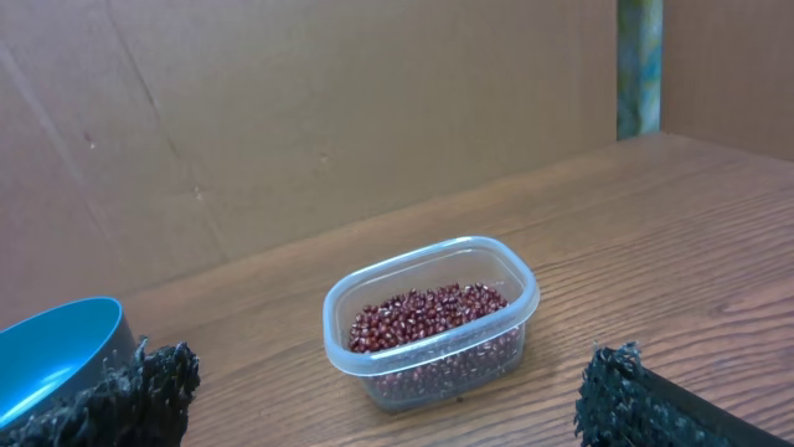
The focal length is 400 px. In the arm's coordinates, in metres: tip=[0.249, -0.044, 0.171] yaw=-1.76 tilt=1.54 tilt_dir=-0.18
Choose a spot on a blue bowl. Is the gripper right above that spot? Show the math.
Blue bowl: pixel (56, 347)
Where the gripper would land: below the picture
Offset right in the picture ≈ -0.359 m
Offset up in the picture ≈ 0.212 m
Picture right, in the arm's axes = (cos(yaw), sin(yaw)) = (cos(-1.76), sin(-1.76)) = (-0.188, -0.982)
Picture up, in the arm's axes = (-sin(yaw), cos(yaw)) = (0.982, -0.188)
Move = offset right * picture right + offset up * picture up = -0.359 * (-0.188, -0.982) + 0.212 * (0.982, -0.188) = (0.276, 0.313) m
Goal = tip + move = (0.249, -0.044) + (0.276, 0.313) = (0.525, 0.269) m
Length of the move = sqrt(0.276^2 + 0.313^2) = 0.417 m
Lined up (within 0.02 m)? 0.417 >= 0.02, so no
